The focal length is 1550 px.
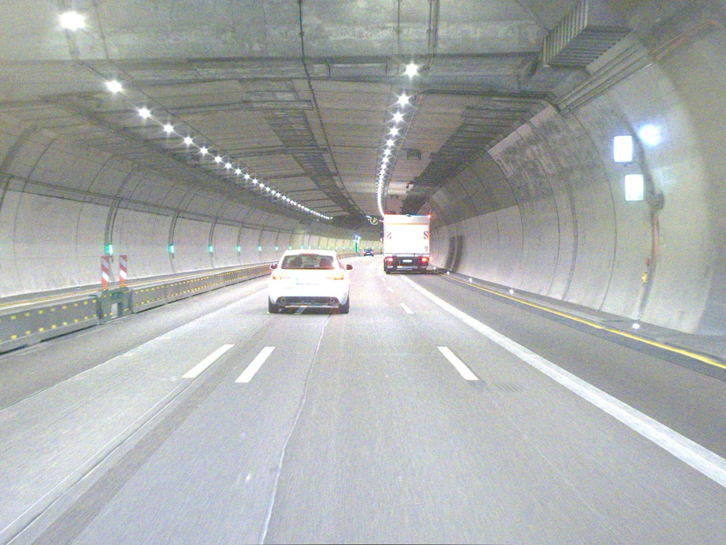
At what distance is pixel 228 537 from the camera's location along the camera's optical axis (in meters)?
8.26

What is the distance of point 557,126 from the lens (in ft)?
131

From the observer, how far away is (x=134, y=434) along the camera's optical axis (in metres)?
12.7

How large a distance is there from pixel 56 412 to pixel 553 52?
18954 mm

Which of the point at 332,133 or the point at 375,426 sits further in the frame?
the point at 332,133

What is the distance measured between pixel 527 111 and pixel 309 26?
11.7 metres

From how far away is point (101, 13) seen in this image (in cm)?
2986

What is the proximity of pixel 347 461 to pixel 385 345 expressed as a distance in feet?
43.0

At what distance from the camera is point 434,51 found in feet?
102

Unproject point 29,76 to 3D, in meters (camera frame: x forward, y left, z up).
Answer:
(33.95, 7.29, 4.24)

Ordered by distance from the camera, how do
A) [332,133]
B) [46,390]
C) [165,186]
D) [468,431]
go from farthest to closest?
1. [165,186]
2. [332,133]
3. [46,390]
4. [468,431]

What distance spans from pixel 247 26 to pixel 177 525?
22561 mm

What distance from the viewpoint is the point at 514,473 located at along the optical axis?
10544 millimetres

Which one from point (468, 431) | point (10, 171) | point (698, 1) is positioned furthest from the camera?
point (10, 171)

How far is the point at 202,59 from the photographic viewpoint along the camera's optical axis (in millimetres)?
31204

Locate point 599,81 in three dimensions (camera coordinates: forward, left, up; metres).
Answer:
(31.28, -4.76, 3.82)

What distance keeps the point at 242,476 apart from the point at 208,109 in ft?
106

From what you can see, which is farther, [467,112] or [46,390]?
[467,112]

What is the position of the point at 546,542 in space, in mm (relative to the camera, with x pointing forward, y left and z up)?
(8116, -960, -1400)

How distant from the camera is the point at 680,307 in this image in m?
28.5

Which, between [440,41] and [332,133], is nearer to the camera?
[440,41]

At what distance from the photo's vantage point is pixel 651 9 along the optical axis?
24901 mm

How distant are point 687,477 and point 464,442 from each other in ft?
7.59
